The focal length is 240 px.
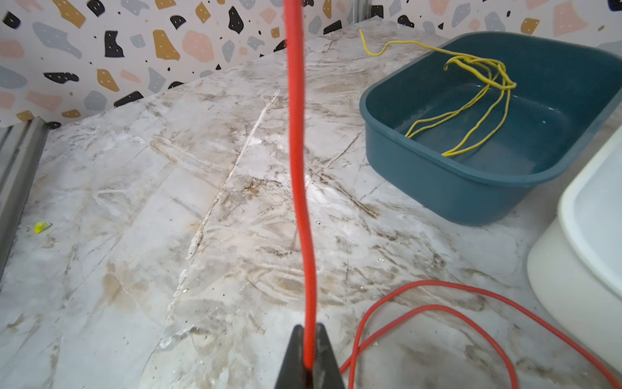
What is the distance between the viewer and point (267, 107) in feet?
1.230

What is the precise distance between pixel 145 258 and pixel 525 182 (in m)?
0.303

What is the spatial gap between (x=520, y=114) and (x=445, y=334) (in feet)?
0.908

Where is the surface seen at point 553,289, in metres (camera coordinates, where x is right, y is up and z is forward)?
(0.148, -0.054, 0.149)

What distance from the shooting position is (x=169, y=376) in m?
0.161

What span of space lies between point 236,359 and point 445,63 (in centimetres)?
35.7

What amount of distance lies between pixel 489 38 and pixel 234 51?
474 mm

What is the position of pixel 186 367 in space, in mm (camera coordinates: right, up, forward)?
(-86, -112, 164)

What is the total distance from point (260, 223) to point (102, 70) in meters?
0.470

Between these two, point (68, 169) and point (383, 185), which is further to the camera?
point (68, 169)

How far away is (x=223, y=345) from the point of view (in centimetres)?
17.0

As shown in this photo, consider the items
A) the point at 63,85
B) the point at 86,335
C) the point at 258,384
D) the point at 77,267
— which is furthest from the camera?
the point at 63,85

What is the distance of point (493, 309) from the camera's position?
0.554ft

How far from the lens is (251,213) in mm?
245

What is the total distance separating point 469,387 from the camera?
0.472 ft

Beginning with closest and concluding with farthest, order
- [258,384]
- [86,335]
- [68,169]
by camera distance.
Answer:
[258,384] → [86,335] → [68,169]

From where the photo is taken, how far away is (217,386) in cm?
15.5

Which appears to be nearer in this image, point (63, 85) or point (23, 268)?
point (23, 268)

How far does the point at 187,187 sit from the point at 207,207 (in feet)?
0.146

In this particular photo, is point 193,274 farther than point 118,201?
No

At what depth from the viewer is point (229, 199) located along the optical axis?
259mm

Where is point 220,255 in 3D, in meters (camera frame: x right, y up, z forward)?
(-0.082, -0.052, 0.217)

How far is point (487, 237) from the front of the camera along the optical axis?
0.667ft
